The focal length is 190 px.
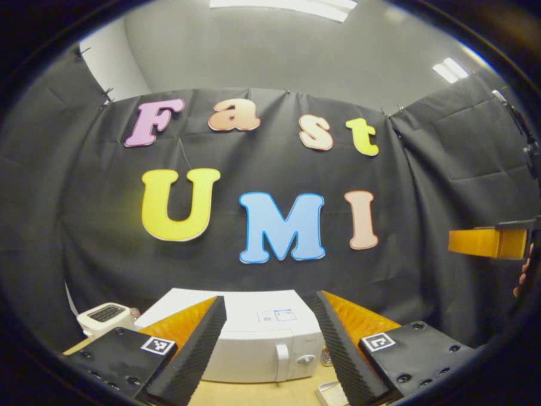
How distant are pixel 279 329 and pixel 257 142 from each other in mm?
820

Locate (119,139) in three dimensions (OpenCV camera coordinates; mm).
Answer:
(-787, -389, 712)

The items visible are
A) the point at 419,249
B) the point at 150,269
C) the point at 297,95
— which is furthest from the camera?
the point at 297,95

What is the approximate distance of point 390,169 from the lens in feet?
3.162

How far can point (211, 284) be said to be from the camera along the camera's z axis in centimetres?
65.4

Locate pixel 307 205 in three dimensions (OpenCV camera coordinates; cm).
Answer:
(16.1, 1.4, 81.4)

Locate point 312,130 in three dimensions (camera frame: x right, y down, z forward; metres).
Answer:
(0.222, -0.437, 0.925)

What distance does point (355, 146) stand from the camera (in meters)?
0.958

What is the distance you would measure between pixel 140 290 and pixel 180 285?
0.643ft

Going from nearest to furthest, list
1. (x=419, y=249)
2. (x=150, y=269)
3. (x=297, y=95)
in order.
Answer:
(x=150, y=269) < (x=419, y=249) < (x=297, y=95)

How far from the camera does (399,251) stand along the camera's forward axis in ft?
2.603

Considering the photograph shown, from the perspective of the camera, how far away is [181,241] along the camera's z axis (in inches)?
26.01

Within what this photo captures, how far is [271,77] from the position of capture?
5.960 feet

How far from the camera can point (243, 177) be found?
79.3 cm

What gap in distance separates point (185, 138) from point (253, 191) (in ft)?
1.451

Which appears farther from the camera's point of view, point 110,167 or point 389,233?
point 389,233

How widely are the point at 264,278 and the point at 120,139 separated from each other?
3.471 feet

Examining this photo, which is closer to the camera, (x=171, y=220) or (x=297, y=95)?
(x=171, y=220)

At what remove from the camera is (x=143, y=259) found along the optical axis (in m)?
0.611

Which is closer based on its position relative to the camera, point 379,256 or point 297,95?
point 379,256

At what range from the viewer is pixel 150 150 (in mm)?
739

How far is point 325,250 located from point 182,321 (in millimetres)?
766

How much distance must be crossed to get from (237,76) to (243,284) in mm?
2389
